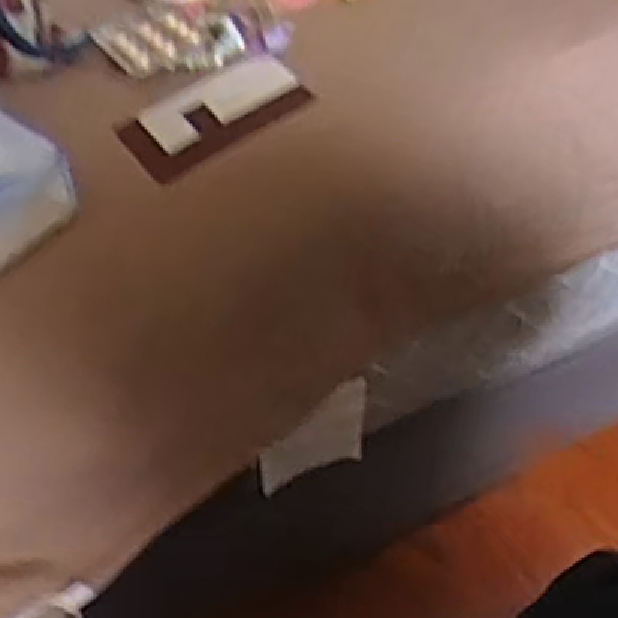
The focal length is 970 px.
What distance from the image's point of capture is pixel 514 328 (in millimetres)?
699

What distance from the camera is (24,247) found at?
1.547 ft

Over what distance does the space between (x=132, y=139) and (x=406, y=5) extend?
207 millimetres

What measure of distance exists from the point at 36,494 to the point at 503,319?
34.8 centimetres

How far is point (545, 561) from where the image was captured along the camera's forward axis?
3.159 ft

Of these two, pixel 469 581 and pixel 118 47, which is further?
pixel 469 581

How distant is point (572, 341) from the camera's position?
76.7 cm

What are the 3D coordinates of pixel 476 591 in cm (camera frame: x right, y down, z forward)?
(16.1, 27.5, 94.2)

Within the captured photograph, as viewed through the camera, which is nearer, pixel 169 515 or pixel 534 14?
pixel 169 515

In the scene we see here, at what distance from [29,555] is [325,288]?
22.7cm

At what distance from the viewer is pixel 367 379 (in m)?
0.652

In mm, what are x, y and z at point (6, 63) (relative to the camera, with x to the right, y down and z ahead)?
(-184, -148, 580)

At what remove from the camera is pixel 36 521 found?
499mm

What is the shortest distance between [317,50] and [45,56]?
0.538 ft

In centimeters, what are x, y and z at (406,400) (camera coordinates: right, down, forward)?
(6.9, 6.6, 70.1)

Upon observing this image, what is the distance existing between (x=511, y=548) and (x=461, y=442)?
213 mm

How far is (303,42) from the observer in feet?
1.942

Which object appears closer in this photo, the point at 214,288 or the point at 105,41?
the point at 214,288

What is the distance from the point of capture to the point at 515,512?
96.2 cm

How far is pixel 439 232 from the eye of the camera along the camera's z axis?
61.0 centimetres

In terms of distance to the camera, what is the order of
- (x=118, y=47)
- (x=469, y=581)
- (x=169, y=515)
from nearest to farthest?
(x=169, y=515) → (x=118, y=47) → (x=469, y=581)

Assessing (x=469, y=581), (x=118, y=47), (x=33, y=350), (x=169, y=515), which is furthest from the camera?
(x=469, y=581)

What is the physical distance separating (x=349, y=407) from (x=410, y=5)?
261 mm
